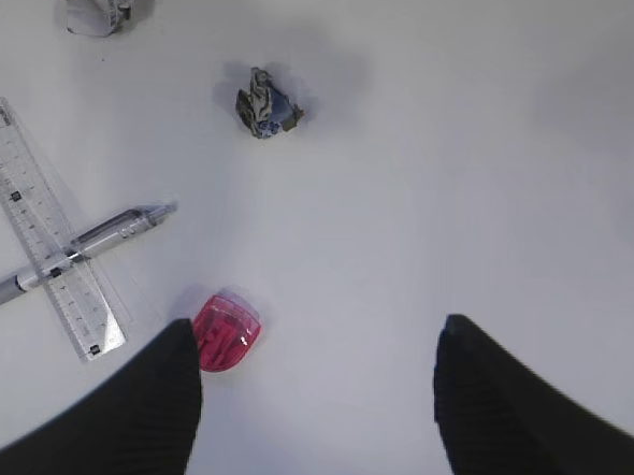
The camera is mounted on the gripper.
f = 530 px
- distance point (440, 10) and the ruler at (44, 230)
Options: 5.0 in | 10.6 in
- 10.6 in
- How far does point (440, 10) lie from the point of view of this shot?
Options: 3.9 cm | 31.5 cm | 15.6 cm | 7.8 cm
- 31.5 cm
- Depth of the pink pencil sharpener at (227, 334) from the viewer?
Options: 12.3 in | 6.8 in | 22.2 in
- 12.3 in
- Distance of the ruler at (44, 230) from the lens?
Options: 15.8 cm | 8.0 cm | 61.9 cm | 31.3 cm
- 31.3 cm
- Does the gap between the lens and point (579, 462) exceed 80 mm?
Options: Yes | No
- No
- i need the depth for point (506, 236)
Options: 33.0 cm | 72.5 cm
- 33.0 cm
